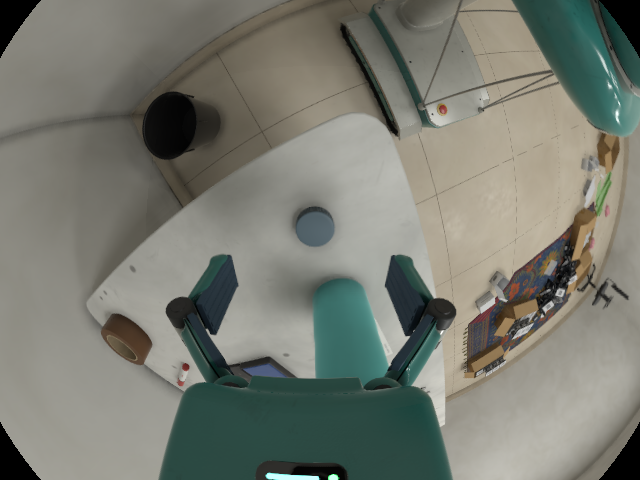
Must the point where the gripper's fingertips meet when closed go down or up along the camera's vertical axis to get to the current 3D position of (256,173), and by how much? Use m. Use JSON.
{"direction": "up", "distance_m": 0.085}

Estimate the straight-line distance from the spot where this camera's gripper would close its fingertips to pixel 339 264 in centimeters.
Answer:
13.2

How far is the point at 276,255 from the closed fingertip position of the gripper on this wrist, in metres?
0.126

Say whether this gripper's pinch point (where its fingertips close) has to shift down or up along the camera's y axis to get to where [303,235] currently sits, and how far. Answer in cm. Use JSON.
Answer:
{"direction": "up", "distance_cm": 2.4}

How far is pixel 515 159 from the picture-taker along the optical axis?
0.898 meters

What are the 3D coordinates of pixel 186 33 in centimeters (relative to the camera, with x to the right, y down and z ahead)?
(-44.3, -68.5, 40.7)

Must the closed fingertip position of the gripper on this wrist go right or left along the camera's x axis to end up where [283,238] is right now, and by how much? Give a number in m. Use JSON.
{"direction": "left", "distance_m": 0.035}

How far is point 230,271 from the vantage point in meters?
0.125

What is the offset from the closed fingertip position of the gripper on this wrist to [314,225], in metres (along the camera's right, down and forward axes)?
(0.000, -0.033, 0.085)

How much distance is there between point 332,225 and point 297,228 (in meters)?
0.035

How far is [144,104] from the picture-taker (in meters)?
0.638

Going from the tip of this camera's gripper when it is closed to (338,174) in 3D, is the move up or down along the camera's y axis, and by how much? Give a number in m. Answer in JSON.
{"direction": "up", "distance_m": 0.084}

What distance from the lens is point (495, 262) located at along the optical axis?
4.088 ft

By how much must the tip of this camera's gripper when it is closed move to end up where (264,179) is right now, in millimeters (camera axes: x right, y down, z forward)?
(-50, -79, 76)

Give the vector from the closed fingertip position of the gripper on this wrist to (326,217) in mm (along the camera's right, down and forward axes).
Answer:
(12, -41, 82)

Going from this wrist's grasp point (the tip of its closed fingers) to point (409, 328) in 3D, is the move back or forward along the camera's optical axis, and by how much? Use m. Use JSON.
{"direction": "back", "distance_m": 0.036}

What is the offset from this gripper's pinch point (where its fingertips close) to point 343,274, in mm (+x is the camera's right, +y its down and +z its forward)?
(35, 23, 136)

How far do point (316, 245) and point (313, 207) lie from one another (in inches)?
1.56

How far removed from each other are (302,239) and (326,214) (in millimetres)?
36

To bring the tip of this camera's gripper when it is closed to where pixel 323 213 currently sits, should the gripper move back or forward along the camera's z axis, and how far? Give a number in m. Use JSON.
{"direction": "forward", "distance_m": 0.080}
